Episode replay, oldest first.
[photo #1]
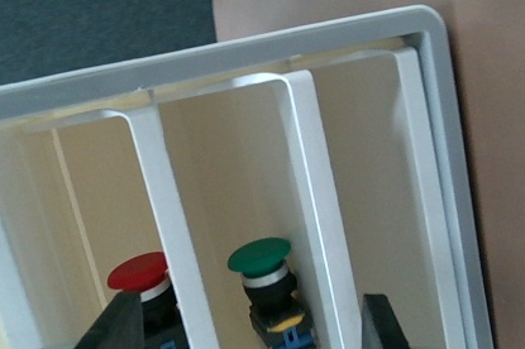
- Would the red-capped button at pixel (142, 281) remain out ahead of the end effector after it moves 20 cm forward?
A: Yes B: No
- B: No
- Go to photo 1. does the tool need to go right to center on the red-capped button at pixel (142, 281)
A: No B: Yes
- A: No
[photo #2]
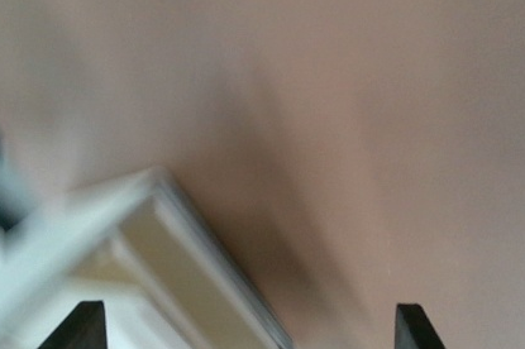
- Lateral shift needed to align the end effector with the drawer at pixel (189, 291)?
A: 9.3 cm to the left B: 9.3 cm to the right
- A: 9.3 cm to the left
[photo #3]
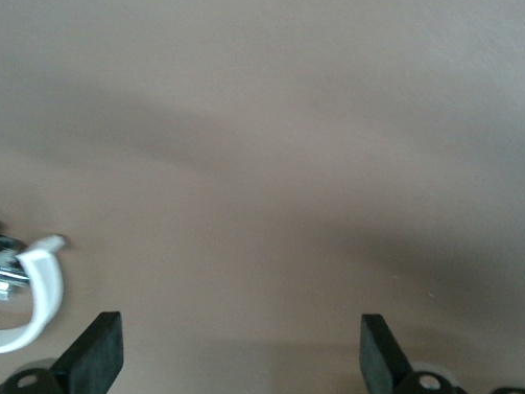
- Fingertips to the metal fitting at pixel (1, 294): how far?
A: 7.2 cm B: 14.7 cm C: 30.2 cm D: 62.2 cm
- C: 30.2 cm
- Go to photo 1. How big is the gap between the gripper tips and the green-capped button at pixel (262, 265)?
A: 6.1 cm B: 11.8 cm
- B: 11.8 cm
